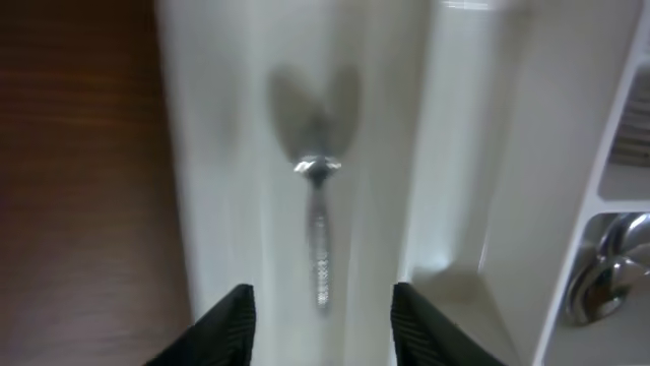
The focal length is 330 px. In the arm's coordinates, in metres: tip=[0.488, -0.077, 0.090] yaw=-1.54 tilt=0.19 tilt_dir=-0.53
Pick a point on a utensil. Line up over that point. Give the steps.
Utensil: pixel (320, 244)
Where the gripper would land: (307, 194)
Error right in the picture: about 0.007 m
Error up in the picture: about -0.032 m
Picture right, in the arm's axes = (cos(yaw), sin(yaw)) = (cos(-1.54), sin(-1.54)) = (0.031, -1.000)
Picture up, in the arm's axes = (-sin(yaw), cos(yaw)) = (1.000, 0.031)
Move = error right * picture right + error up * picture up = 0.007 * (0.031, -1.000) + (-0.032) * (1.000, 0.031) = (-0.032, -0.008) m
Goal = tip + move = (0.488, -0.077) + (-0.032, -0.008) = (0.456, -0.085) m
Length of the move = sqrt((-0.032)^2 + (-0.008)^2) = 0.033 m
Already lined up (within 0.02 m)? 0.033 >= 0.02, so no
